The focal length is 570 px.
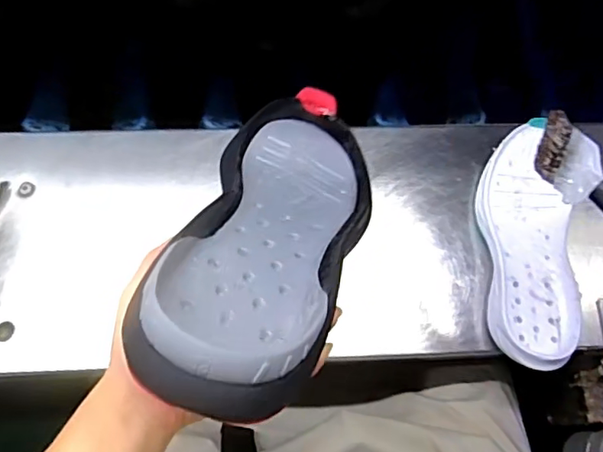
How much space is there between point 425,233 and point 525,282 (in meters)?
0.103

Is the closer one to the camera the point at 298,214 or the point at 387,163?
the point at 298,214

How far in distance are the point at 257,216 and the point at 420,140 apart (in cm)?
25.7

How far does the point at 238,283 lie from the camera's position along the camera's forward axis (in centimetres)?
33.8

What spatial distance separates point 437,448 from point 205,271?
308 millimetres

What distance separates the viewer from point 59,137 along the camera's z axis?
56.4 centimetres

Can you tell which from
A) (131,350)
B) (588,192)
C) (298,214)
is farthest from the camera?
(298,214)

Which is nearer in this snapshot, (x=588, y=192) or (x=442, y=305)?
(x=588, y=192)

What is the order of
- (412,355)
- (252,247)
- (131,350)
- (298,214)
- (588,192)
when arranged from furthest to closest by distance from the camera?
(412,355)
(298,214)
(252,247)
(588,192)
(131,350)

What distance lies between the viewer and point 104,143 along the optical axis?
564 mm

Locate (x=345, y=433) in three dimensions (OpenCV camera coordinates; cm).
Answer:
(4.3, 20.4, 55.4)

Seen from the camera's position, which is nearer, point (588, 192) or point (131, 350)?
point (131, 350)

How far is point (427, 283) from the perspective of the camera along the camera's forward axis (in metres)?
0.543

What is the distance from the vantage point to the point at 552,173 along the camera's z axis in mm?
343

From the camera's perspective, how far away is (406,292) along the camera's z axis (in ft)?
1.786

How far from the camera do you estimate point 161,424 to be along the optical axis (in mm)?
321

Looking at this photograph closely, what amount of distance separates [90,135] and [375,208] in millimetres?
290

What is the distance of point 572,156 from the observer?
1.102ft

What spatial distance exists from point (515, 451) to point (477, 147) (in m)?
0.295

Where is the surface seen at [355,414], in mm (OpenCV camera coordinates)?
(55, 190, 566)

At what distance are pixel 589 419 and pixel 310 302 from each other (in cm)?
38.4

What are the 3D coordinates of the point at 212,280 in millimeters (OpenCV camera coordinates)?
(-52, 32, 333)

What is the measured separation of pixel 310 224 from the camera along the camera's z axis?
40.9 centimetres
